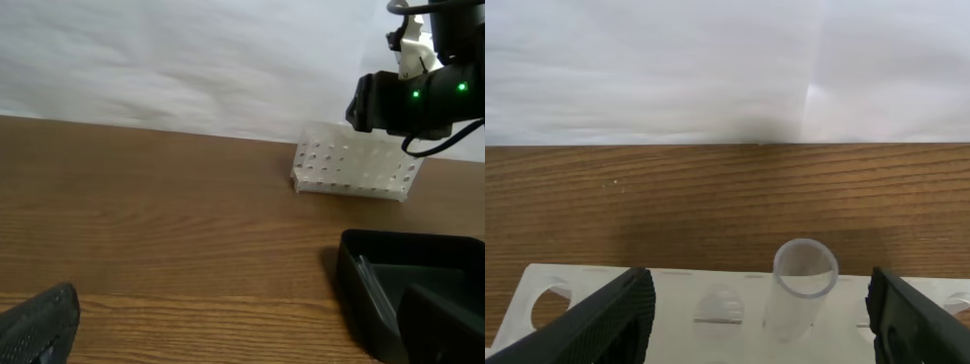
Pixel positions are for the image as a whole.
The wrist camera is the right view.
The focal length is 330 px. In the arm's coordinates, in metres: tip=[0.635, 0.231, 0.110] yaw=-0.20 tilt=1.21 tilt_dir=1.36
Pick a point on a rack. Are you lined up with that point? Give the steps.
Rack: at (699, 302)
Going straight down, the gripper lands at: (764, 307)
Gap right in the picture ≈ -0.024 m
Gap up in the picture ≈ 0.000 m
Picture right, in the arm's axes = (cos(yaw), sin(yaw)) = (cos(-0.20), sin(-0.20)) = (0.980, -0.199)
Picture up, in the arm's axes = (-sin(yaw), cos(yaw)) = (0.199, 0.980)
Move = gap right × picture right + gap up × picture up = -0.024 × (0.980, -0.199) + 0.000 × (0.199, 0.980) = (-0.024, 0.005) m
Goal = tip + move = (0.635, 0.231) + (-0.024, 0.005) = (0.611, 0.236) m
Length of the move = √((-0.024)² + 0.005²) = 0.025 m
Lined up (within 0.02 m)? 0.025 ≥ 0.02, so no
